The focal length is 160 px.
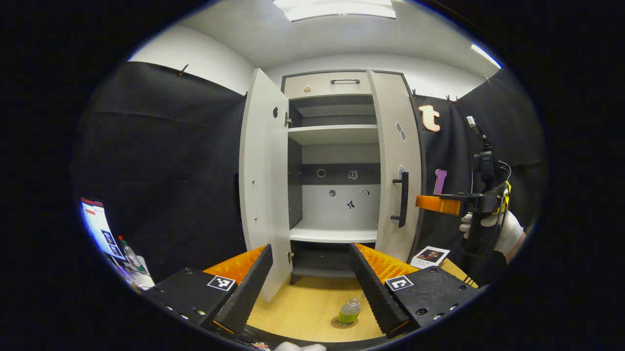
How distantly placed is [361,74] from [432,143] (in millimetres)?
791

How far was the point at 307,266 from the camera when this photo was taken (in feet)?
1.961

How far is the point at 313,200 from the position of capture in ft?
2.590

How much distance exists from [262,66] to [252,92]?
71.68 inches

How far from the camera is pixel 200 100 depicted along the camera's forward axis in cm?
64.5

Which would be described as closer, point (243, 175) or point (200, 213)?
point (243, 175)

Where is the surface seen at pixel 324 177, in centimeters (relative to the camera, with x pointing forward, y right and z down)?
(77.3, 4.2, -0.4)

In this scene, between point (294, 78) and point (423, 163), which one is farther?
point (294, 78)

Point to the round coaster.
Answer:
[336,322]

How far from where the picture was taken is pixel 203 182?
0.767 meters

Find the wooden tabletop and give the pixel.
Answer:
(302, 309)

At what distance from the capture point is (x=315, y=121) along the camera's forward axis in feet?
2.457

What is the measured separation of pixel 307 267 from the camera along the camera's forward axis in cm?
58.8

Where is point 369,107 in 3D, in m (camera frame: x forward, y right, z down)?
(0.595, 0.234, -0.347)

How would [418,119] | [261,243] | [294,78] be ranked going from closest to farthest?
[261,243], [418,119], [294,78]

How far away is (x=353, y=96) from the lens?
0.500 meters

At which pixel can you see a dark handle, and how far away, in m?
(344, 81), 0.479 m

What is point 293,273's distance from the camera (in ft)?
1.775

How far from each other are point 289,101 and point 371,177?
0.537 meters

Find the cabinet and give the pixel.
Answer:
(337,165)

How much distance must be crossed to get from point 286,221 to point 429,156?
40.38 inches
